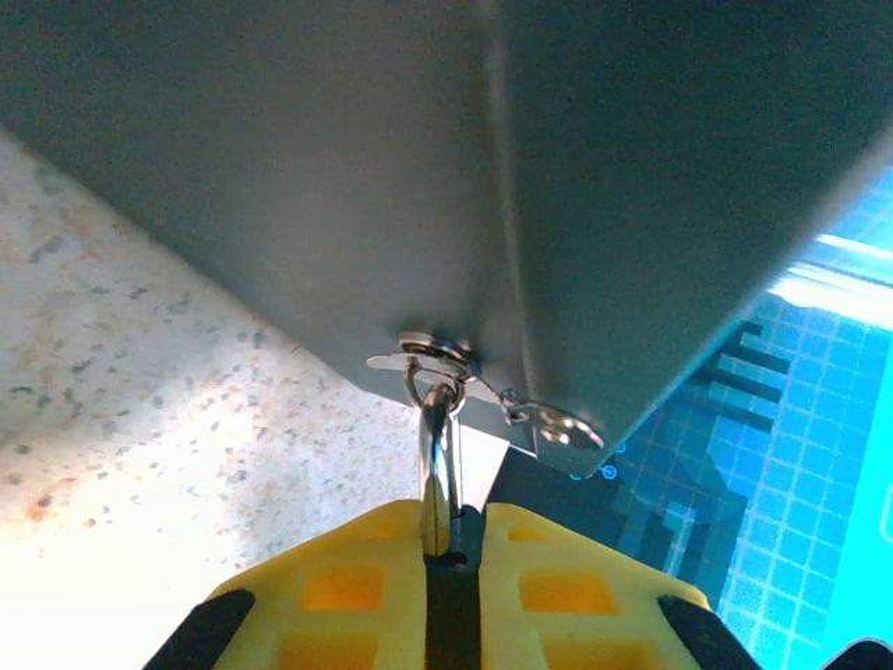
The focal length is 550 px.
Query: In 3D, how far are the fingertips from the silvery shackle at (440, 447)?
Result: Approx. 2.4 centimetres
